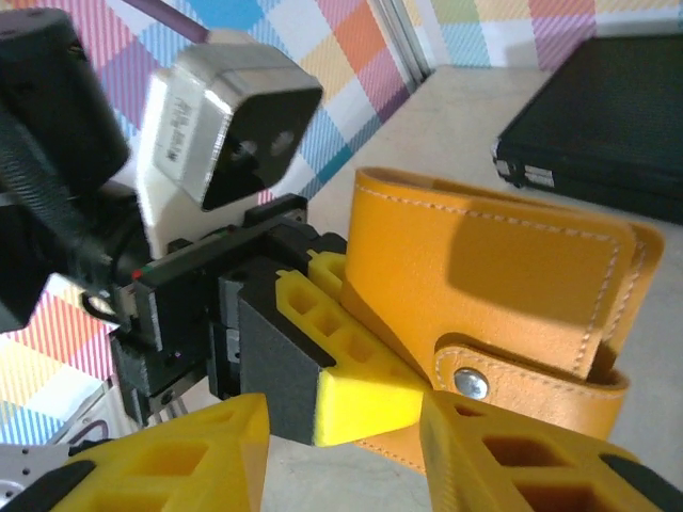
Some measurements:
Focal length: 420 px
Report the point-to-point distance between the surface at (670,191) and the surface at (576,344). Roughly is fine. Answer in a sentence. Answer: That's roughly 35 centimeters.
Tell me the distance from the viewpoint to the surface at (483,208). Roughly is fine. Tell me briefly. Answer: 10 centimeters, roughly.
I want to know how far the surface at (576,344) is from the camera. Roughly is fine. Answer in a sentence. Answer: It's 10 centimeters away.
